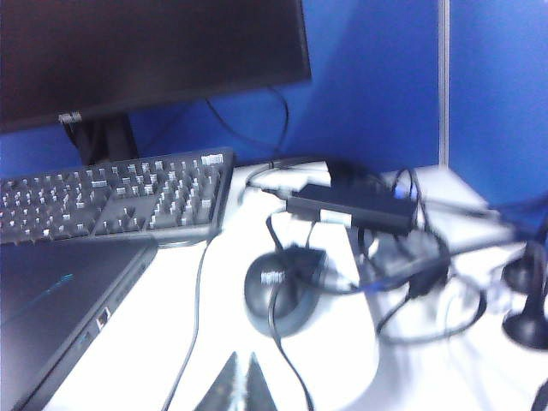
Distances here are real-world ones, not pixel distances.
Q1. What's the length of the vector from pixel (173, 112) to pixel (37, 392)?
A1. Approx. 485 millimeters

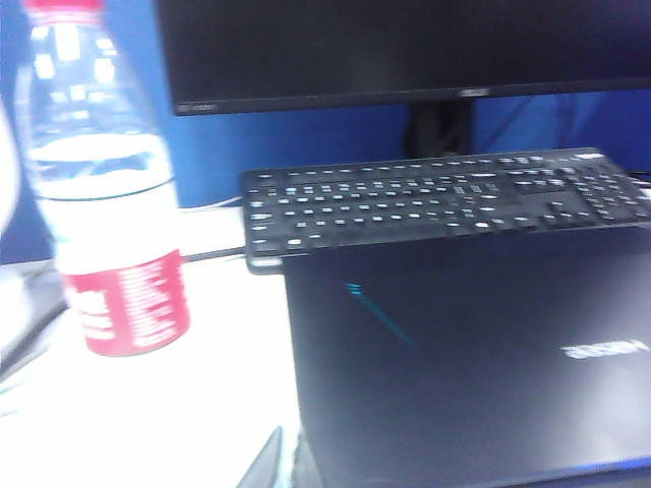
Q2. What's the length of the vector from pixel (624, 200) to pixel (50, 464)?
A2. Approx. 550 millimeters

